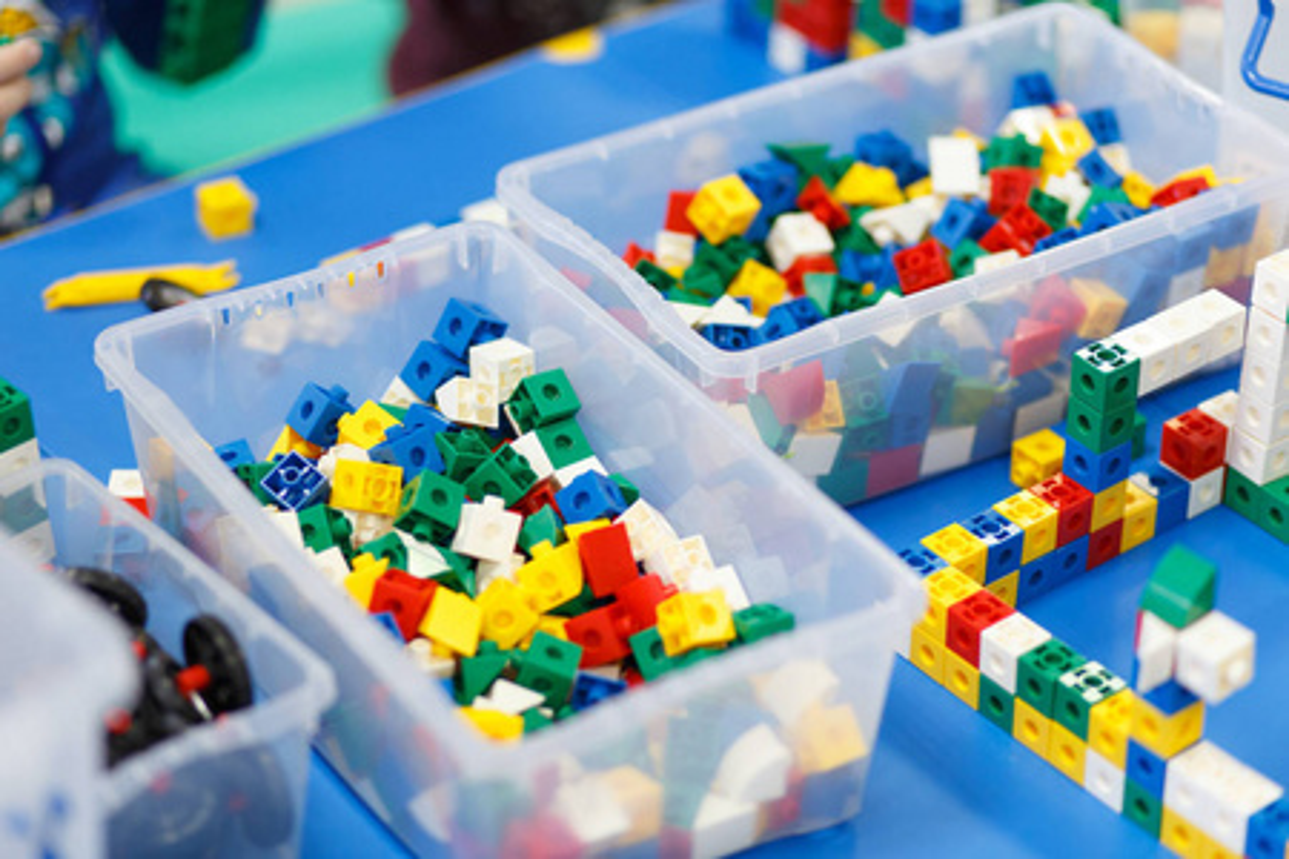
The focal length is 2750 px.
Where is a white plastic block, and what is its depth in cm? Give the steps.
Location: (1215, 657)
Opposite edges: (1207, 700), (1224, 617)
Size in the image = √((1224 - 1207)² + (700 - 617)²) = 85 px
Real size ≈ 2.2 cm
Distance = focal length · real size / size in the image = 2750 · 2.2 / 85 = 71.2 cm
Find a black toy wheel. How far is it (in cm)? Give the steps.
Location: (219, 665)
Opposite edges: (199, 617), (239, 708)
Size in the image = √((239 - 199)² + (708 - 617)²) = 99 px
Real size ≈ 2.7 cm
Distance = focal length · real size / size in the image = 2750 · 2.7 / 99 = 75.0 cm
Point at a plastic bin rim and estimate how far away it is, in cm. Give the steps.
Location: (342, 614)
Opposite edges: (95, 356), (915, 619)
Size in the image = √((915 - 95)² + (619 - 356)²) = 861 px
Real size ≈ 23.4 cm
Distance = focal length · real size / size in the image = 2750 · 23.4 / 861 = 74.7 cm
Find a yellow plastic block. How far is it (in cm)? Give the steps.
Location: (723, 207)
Opposite edges: (694, 224), (751, 193)
Size in the image = √((751 - 694)² + (224 - 193)²) = 65 px
Real size ≈ 2.3 cm
Distance = focal length · real size / size in the image = 2750 · 2.3 / 65 = 97.3 cm
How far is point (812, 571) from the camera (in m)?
0.80
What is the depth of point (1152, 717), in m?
0.75
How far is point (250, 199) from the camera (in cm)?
106.4
